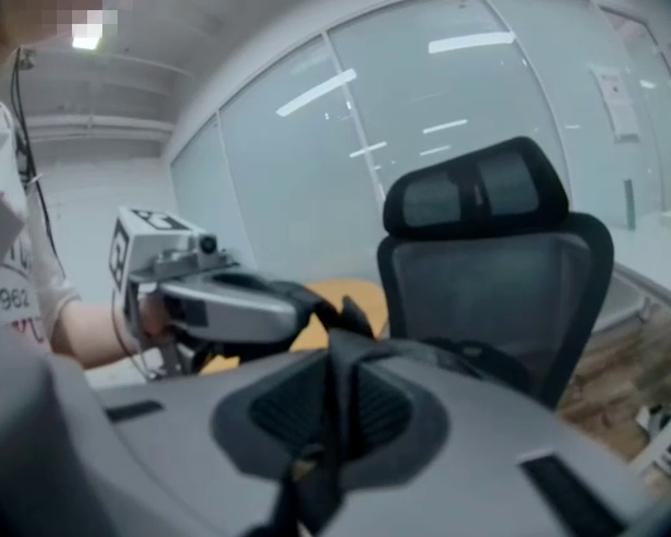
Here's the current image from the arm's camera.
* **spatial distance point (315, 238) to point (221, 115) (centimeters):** 135.1
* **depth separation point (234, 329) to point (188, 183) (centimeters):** 143.0
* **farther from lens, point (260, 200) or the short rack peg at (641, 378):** Not found
